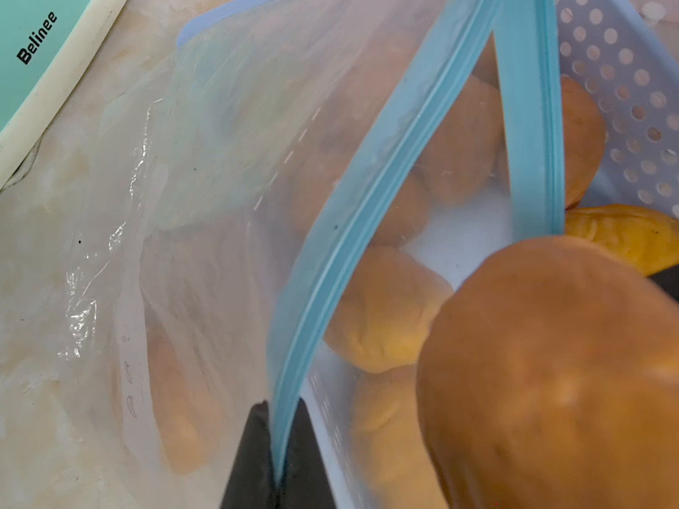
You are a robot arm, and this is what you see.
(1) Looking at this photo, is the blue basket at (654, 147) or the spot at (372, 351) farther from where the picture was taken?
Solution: The blue basket at (654, 147).
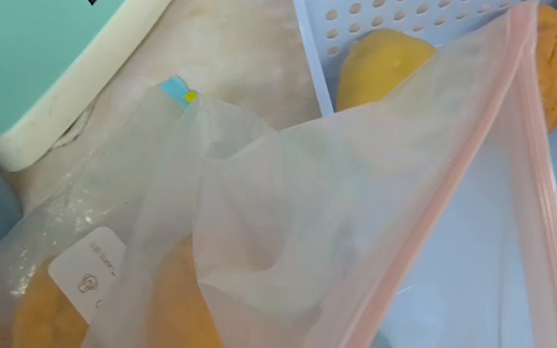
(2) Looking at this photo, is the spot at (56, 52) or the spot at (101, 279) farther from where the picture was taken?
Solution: The spot at (56, 52).
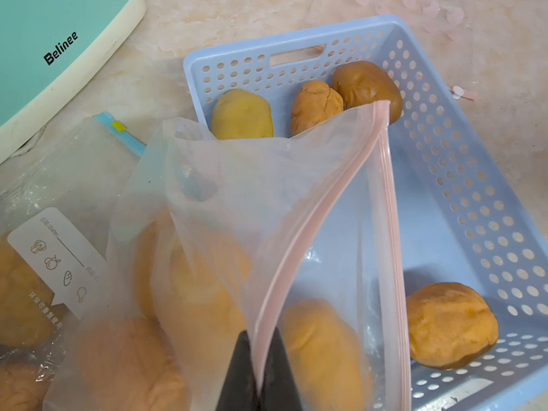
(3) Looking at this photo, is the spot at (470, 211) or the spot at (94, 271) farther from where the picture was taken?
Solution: The spot at (470, 211).
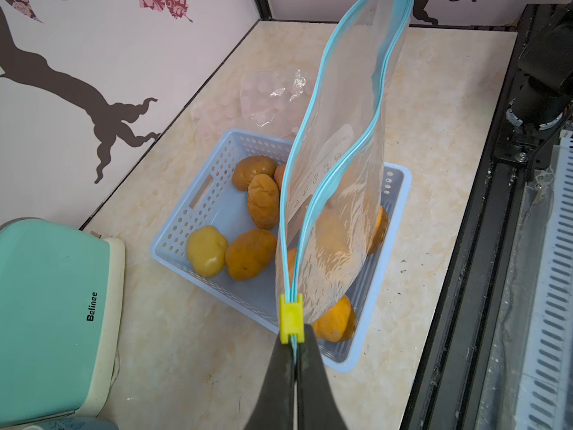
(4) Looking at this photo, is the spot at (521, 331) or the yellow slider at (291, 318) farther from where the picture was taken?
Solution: The spot at (521, 331).
